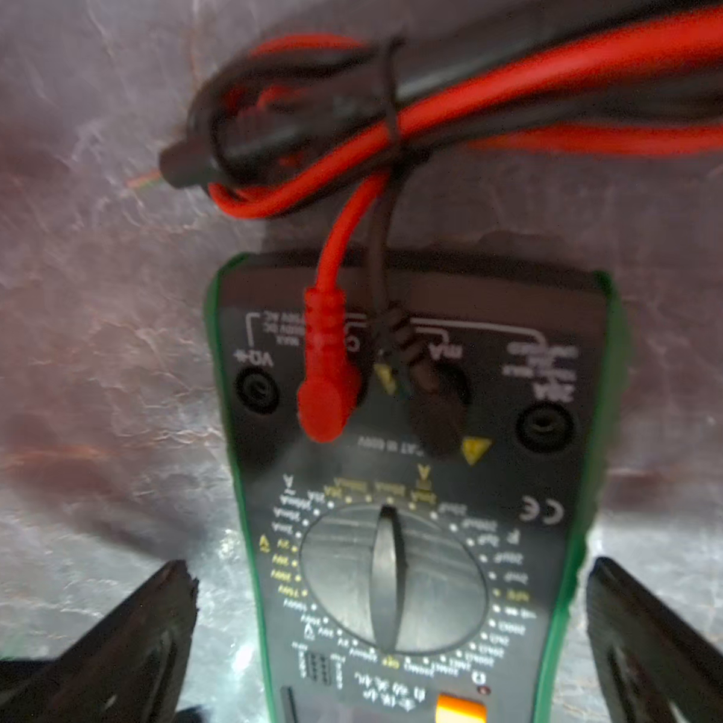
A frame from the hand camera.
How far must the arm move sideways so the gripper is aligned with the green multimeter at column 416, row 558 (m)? Right by 0.007 meters.
